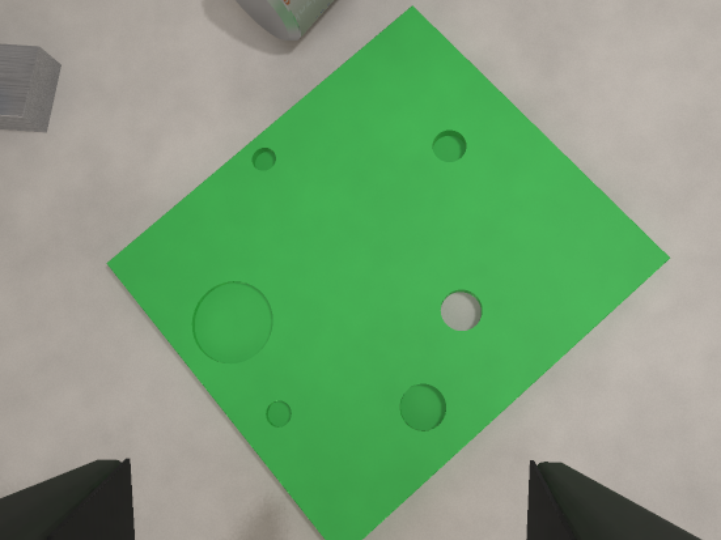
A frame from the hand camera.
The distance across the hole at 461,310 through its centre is 0.8 inches.
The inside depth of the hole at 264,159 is 0.2 inches.
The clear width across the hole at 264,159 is 0.5 inches.
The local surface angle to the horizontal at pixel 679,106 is 0 degrees.
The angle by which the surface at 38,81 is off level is 89 degrees.
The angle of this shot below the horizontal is 77 degrees.
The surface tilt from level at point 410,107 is 0 degrees.
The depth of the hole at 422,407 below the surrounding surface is 0.2 inches.
